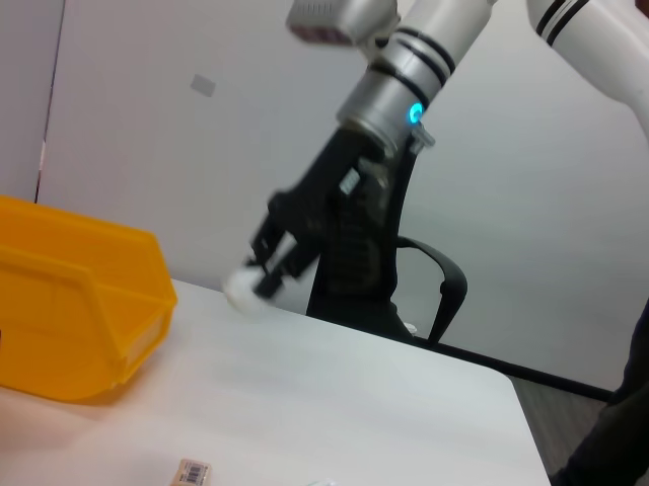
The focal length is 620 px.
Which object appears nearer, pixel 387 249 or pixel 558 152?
pixel 387 249

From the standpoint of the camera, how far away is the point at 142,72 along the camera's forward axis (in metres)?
0.810

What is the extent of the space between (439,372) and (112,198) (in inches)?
19.33

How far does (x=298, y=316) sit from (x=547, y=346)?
6.614 ft

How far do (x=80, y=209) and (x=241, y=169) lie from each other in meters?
0.232

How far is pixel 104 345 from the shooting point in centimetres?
46.6

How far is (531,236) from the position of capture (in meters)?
2.437

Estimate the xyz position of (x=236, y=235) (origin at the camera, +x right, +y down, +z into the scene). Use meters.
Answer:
(-0.111, -0.014, 0.850)

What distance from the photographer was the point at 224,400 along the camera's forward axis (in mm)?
556

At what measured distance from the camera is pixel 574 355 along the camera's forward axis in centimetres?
254.6

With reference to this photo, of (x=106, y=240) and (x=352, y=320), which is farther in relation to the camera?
(x=352, y=320)

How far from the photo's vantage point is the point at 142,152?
0.833 m

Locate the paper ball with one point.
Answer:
(242, 286)

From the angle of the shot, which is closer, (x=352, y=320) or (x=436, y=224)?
(x=352, y=320)

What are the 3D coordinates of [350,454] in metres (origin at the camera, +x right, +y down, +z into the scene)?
(0.028, 0.175, 0.518)

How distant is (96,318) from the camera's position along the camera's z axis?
1.510 ft

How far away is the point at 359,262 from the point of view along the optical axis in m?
1.879

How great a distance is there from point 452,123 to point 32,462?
7.013 feet
